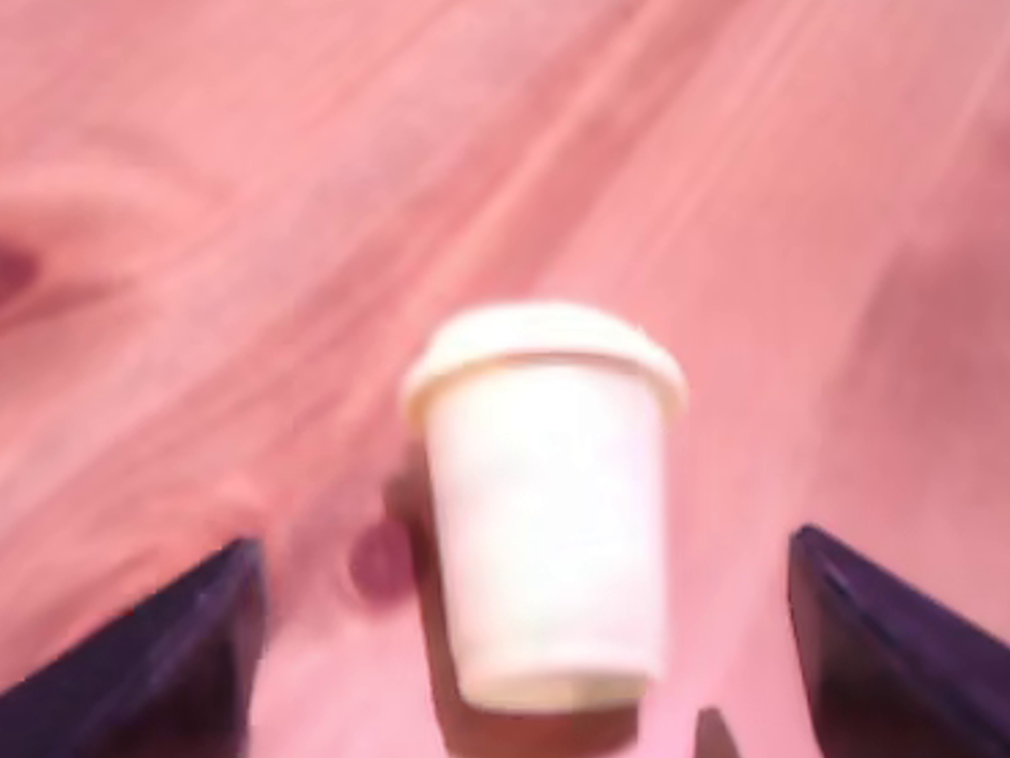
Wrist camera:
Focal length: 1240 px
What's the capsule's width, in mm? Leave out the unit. 28
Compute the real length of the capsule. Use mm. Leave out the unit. 49
